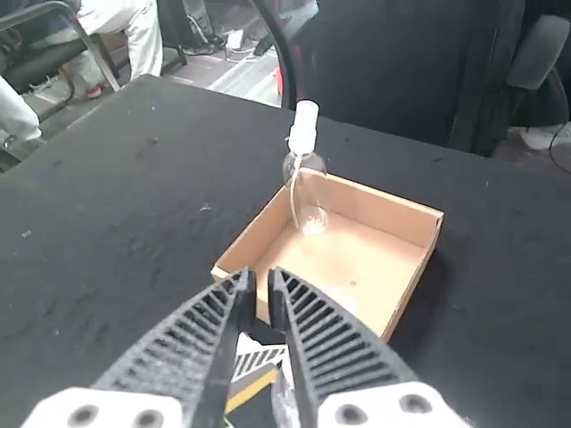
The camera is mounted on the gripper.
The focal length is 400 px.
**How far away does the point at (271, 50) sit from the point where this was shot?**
around 81.1 in

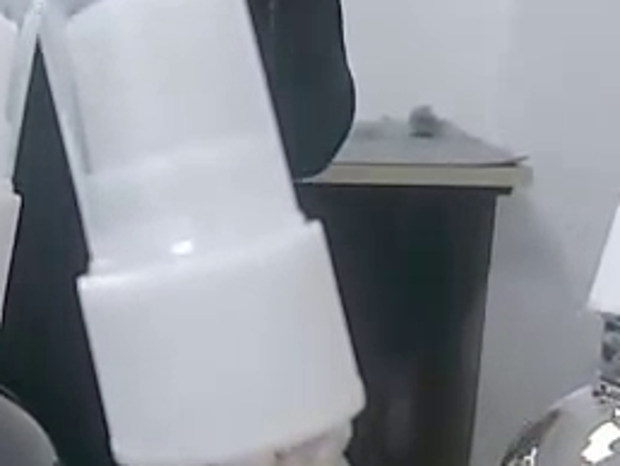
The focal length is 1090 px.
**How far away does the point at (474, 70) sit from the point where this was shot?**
around 61.3 in

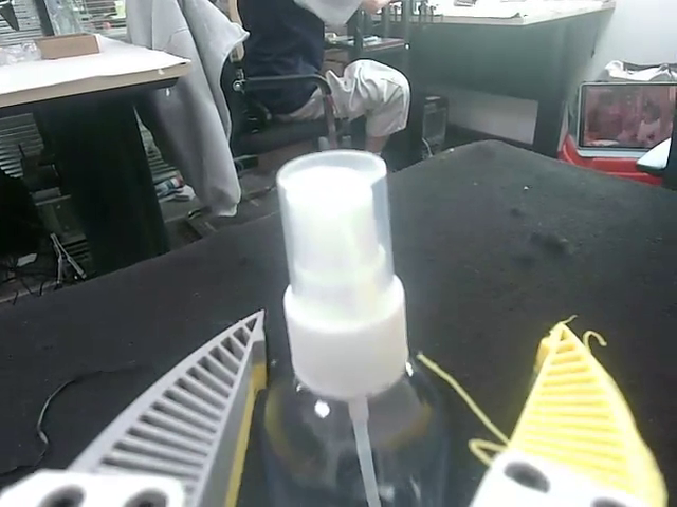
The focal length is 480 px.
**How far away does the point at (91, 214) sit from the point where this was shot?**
around 55.4 in

